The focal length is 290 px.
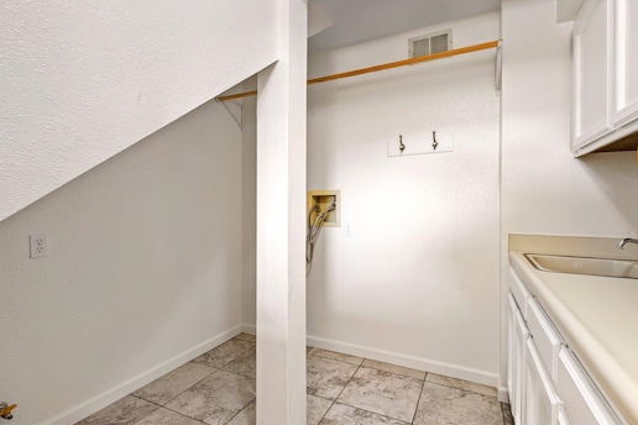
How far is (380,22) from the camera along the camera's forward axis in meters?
2.03

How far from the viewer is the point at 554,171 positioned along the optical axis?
1611 millimetres

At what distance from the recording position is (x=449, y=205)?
1.98m

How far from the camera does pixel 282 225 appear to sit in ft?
4.48

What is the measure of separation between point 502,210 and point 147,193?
235 cm

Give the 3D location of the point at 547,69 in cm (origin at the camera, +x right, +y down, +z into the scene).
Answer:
(133, -83, 161)

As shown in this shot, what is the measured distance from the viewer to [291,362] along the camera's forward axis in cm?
140

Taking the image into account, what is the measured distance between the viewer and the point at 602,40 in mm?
1147

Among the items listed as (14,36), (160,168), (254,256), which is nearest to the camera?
(14,36)

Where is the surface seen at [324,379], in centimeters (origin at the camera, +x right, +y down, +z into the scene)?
(5, 116, 205)

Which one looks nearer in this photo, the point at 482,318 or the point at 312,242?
the point at 482,318

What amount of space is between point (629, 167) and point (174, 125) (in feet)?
9.45

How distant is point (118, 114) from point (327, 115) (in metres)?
1.80

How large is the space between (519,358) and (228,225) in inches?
92.2

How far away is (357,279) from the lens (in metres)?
2.34

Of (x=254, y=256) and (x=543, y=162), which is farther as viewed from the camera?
(x=254, y=256)

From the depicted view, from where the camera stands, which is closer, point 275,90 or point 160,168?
point 275,90

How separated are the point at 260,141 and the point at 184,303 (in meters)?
1.60

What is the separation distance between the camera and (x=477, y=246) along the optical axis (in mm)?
1910

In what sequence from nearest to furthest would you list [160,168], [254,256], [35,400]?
[35,400]
[160,168]
[254,256]

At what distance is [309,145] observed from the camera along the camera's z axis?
8.23 ft

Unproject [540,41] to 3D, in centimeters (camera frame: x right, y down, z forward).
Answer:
(130, -100, 163)

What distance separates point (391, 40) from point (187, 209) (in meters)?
2.06
